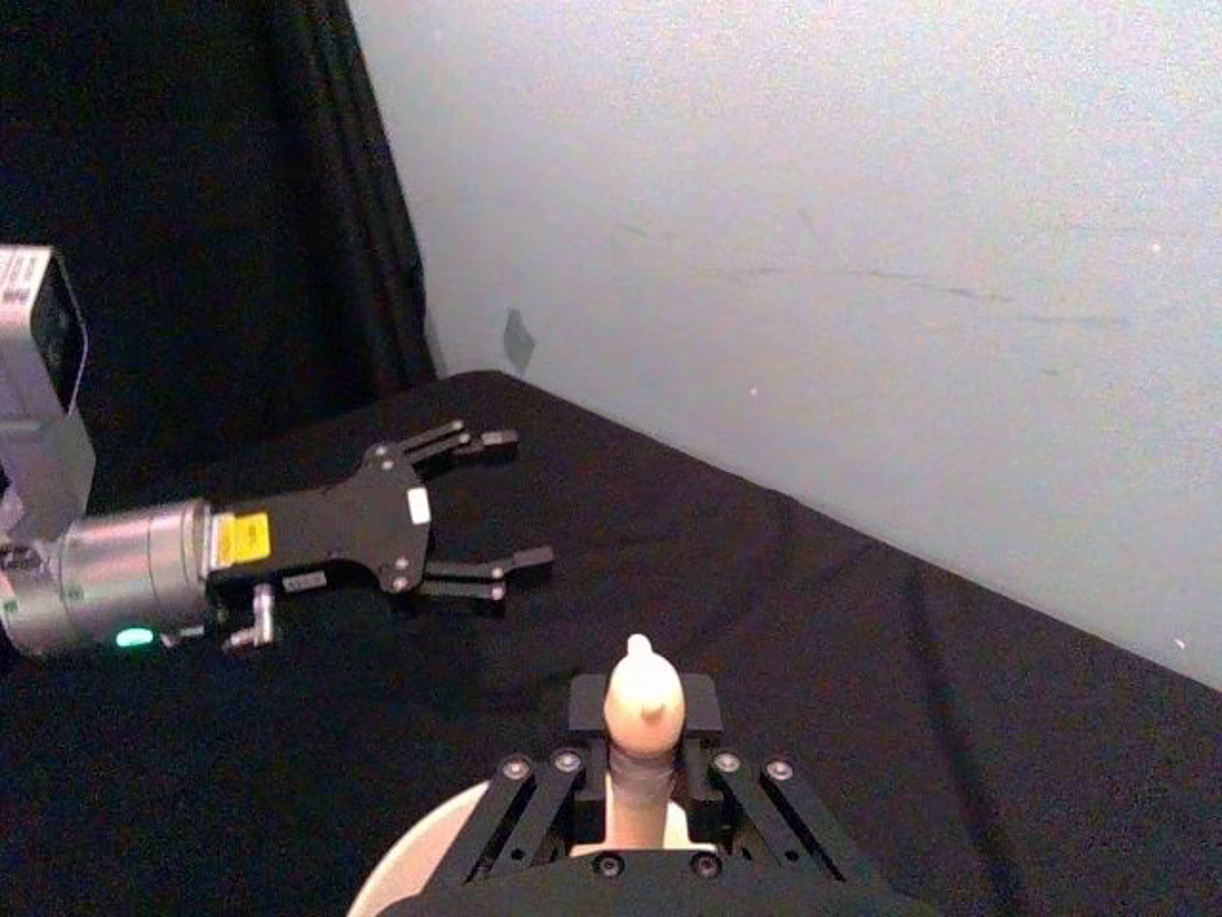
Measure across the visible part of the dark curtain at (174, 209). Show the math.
Real span ≈ 34.7 cm
Edges: (57, 244), (385, 147)
Span in pixels = √((385 - 57)² + (244 - 147)²) = 342 px
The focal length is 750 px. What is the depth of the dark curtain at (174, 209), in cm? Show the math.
Depth = focal length × real span / span in pixels = 750 × 34.7 / 342 = 76.1 cm
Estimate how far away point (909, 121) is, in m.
0.385
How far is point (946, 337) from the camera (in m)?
0.415
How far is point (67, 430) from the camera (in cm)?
25.4
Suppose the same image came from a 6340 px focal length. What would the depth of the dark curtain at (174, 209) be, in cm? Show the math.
Depth = focal length × real span / span in pixels = 6340 × 34.7 / 342 = 643.3 cm
